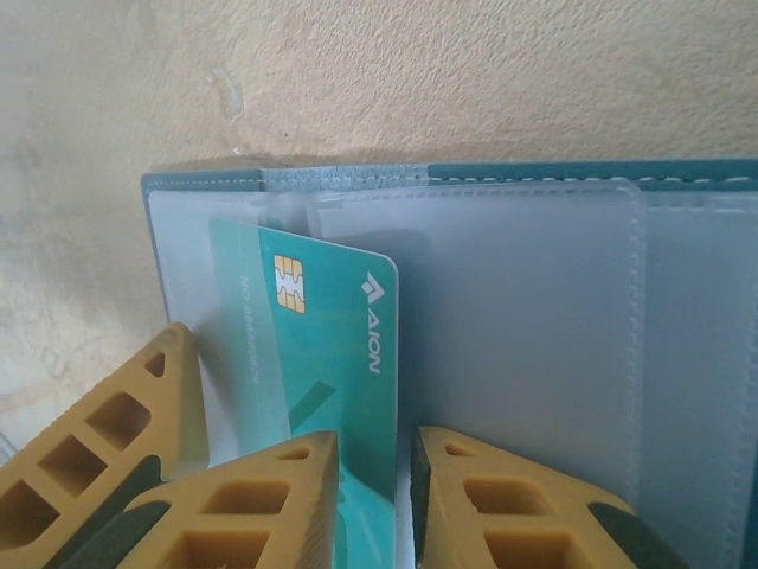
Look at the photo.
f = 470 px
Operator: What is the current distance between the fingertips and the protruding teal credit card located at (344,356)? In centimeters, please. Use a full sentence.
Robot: The protruding teal credit card located at (344,356) lies roughly 2.1 centimeters from the fingertips.
